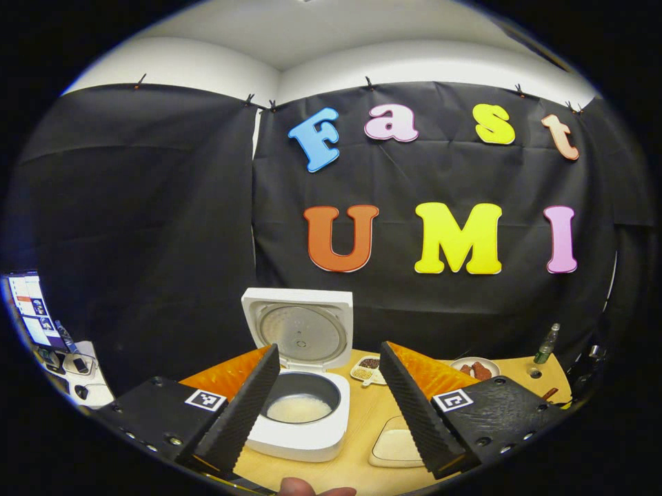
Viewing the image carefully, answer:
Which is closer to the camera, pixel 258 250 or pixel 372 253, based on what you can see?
pixel 372 253

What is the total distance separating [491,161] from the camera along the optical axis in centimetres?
58.9

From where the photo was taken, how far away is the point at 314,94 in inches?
33.97

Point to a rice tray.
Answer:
[398, 443]

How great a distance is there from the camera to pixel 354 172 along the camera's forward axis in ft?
2.68

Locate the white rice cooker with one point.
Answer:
(300, 441)

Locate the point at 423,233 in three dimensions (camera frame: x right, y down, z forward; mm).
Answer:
(325, -61, 730)

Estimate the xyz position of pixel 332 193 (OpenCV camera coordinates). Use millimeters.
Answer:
(3, -249, 853)

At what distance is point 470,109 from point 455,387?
100.5cm

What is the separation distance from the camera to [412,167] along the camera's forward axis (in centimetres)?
72.4

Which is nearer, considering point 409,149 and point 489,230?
point 489,230

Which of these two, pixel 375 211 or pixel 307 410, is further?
pixel 375 211

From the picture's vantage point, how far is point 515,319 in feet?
1.89

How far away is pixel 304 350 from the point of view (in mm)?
447

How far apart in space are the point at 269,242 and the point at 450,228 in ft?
2.40

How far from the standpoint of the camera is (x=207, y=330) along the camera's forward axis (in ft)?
2.46

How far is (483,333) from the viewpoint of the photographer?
0.63 metres

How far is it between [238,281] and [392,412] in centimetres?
80.0

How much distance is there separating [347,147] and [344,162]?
79mm
